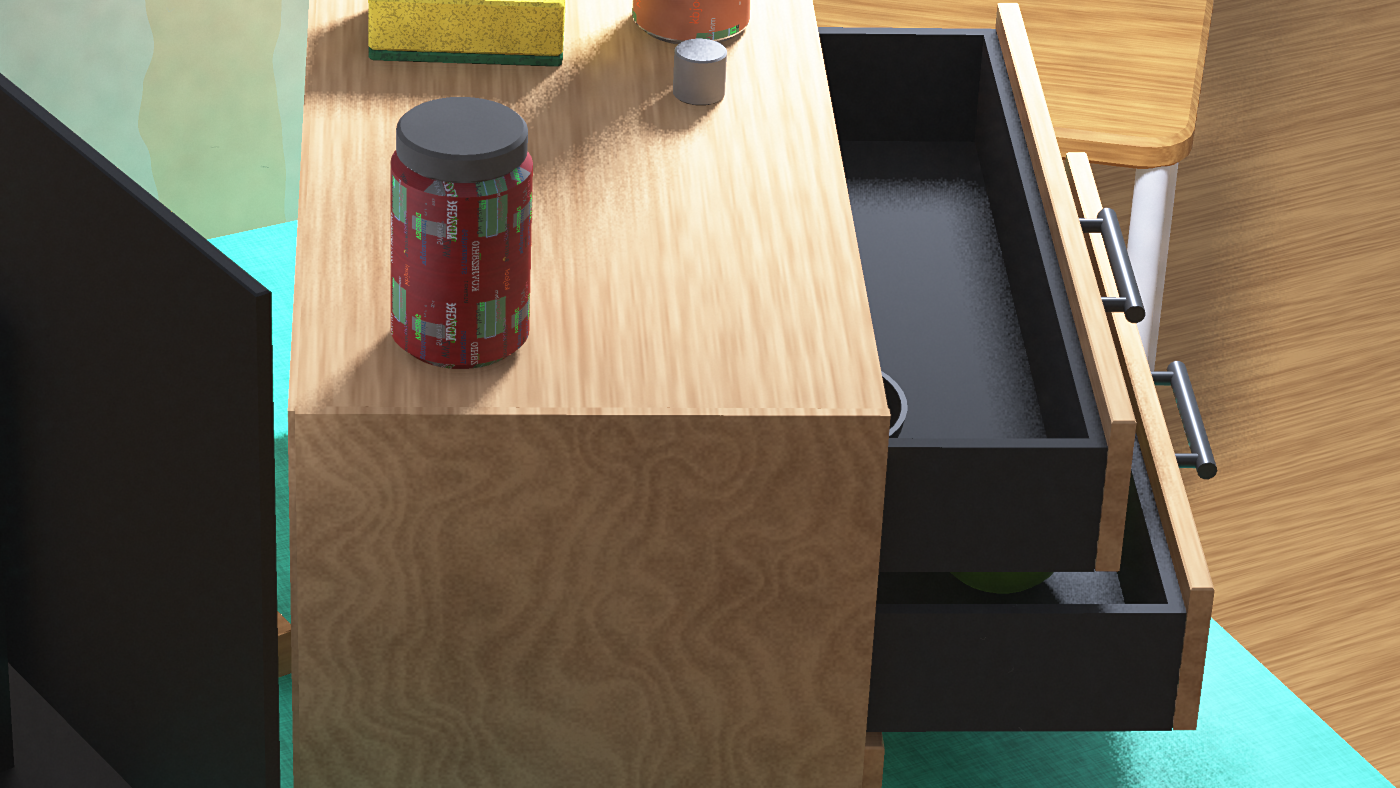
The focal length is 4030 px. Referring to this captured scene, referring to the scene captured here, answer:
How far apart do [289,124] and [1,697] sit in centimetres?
62.3

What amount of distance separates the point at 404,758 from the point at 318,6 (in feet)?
1.567

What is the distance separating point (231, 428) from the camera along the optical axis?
1.799 meters

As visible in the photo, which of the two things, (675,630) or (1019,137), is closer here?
(675,630)

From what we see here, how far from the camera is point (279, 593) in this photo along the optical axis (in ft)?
7.518

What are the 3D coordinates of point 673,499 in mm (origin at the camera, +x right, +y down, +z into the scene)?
(-13, 51, 1933)

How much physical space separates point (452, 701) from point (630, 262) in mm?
238

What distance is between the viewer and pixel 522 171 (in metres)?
1.898

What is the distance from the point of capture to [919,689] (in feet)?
6.613

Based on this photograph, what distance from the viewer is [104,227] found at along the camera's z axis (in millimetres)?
1845

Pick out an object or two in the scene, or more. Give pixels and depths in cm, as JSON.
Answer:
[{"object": "jar", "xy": [460, 232], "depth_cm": 188.9}]

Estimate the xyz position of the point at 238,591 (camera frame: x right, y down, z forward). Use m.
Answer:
(-0.211, 0.090, 1.842)

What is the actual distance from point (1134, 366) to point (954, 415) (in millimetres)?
127

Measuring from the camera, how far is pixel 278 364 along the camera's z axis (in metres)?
2.502

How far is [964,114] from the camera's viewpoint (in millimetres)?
2345

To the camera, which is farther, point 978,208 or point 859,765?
point 978,208

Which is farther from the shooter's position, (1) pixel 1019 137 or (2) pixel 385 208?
(1) pixel 1019 137

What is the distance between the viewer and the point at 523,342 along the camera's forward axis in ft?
6.384
